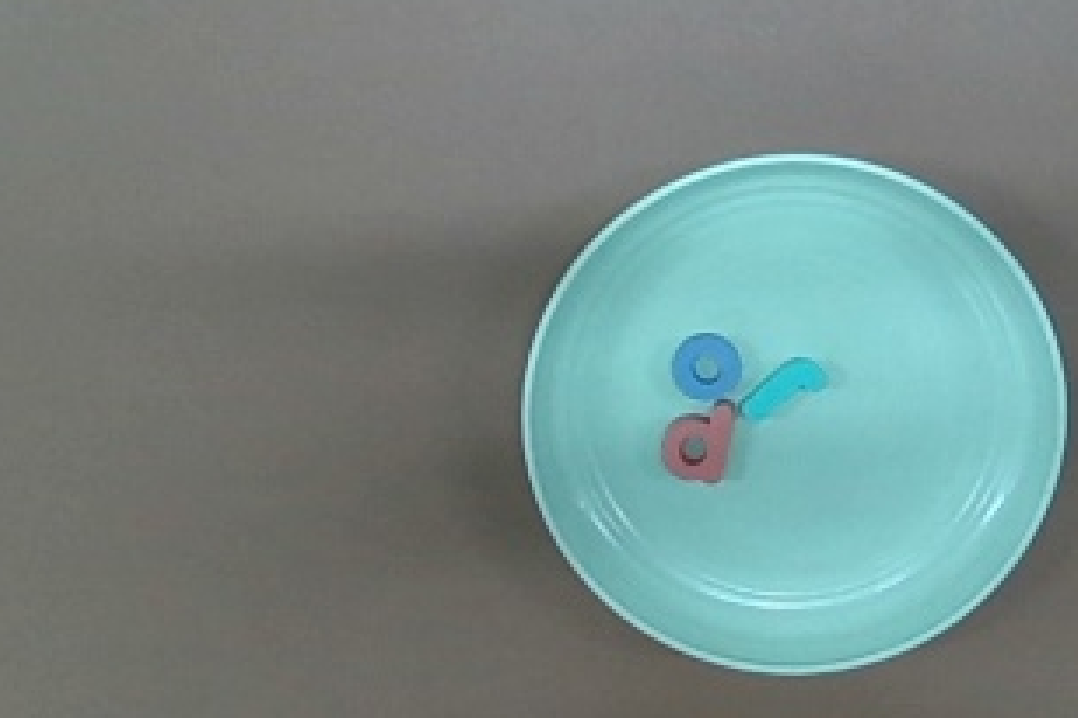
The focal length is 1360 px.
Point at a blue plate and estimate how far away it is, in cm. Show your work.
Location: (796, 390)
Edge pixels: (526, 413), (1065, 413)
Apparent size = 1065 - 526 = 539 px
Physical size ≈ 19.6 cm
Depth = focal length × physical size / apparent size = 1360 × 19.6 / 539 = 49.5 cm
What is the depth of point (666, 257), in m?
0.501
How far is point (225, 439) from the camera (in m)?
0.529
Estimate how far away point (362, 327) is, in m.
0.518
